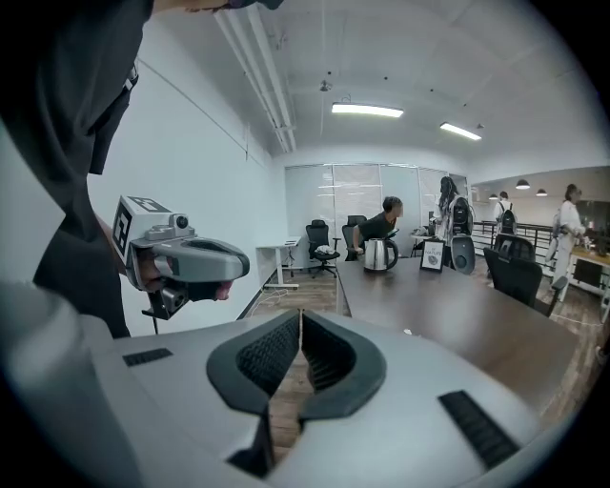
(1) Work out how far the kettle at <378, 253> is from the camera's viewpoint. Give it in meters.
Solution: 0.846 meters
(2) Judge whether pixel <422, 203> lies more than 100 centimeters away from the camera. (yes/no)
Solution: yes
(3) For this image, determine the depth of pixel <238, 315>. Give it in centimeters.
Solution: 152.4 centimeters
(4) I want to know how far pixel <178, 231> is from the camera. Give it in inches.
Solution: 6.4 inches
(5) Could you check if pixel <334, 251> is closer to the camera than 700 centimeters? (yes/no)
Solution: yes
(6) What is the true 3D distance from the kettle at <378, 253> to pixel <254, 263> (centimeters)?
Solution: 173.2 centimeters
